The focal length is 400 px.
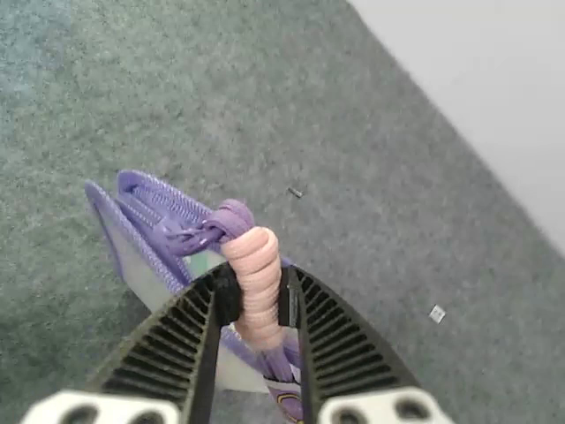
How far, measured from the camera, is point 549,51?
0.377 m

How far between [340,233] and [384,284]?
0.218 feet

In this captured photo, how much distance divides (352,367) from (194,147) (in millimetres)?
343

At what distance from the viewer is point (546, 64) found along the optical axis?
1.260ft

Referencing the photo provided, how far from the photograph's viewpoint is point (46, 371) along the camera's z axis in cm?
31.1

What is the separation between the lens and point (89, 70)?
0.407 metres

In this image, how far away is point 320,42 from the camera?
0.487 meters

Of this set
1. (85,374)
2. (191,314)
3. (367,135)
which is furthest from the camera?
(367,135)

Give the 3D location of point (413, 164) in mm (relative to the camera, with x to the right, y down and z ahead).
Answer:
(155, -50, 458)

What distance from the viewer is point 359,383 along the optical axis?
0.084 m

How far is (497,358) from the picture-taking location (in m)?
0.399

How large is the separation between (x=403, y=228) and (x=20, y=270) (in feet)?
1.177

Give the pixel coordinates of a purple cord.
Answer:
(207, 231)

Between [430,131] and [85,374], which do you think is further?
[430,131]

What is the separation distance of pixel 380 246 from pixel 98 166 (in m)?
0.286

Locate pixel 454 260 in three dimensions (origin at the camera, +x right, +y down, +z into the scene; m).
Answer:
(0.187, 0.054, 0.427)

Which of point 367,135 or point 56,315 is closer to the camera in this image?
point 56,315

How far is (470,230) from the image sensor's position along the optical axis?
44.5cm
